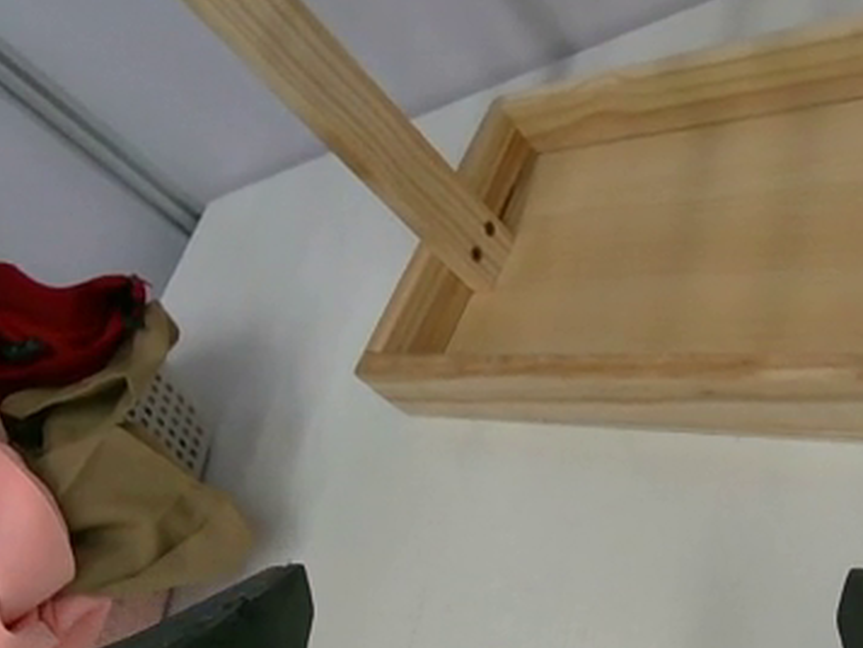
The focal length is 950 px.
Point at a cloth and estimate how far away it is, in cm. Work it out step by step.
Location: (148, 528)
Edge pixels: (92, 378), (173, 585)
Size in the image = sqrt((173 - 92)^2 + (585 - 378)^2) = 222 px
Physical size: about 14.5 cm
Depth = focal length * physical size / size in the image = 950 * 14.5 / 222 = 62.0 cm
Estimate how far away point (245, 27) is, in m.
0.48
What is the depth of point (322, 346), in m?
0.73
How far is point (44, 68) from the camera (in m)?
0.88
